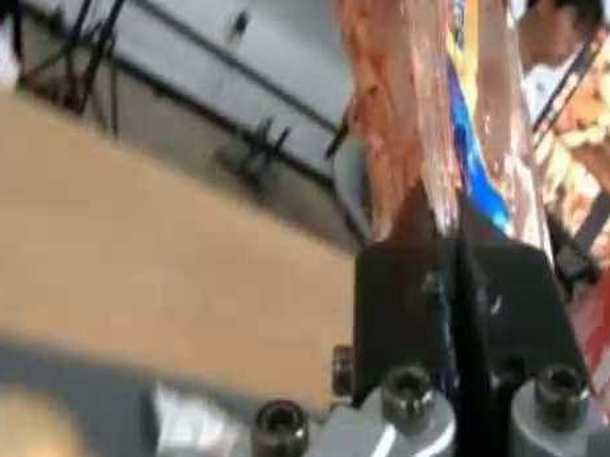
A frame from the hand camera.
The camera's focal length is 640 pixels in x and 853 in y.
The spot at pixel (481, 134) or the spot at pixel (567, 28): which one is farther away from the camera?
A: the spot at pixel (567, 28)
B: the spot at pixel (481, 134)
A: the spot at pixel (567, 28)
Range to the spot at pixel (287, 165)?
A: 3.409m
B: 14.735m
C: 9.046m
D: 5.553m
A: 3.409m
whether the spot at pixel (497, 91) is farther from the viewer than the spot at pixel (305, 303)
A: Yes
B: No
B: No
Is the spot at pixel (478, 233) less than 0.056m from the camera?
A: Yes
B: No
B: No
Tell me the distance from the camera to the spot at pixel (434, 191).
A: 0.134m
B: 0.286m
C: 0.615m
A: 0.134m
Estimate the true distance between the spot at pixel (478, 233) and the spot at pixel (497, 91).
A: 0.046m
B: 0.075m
A: 0.046m
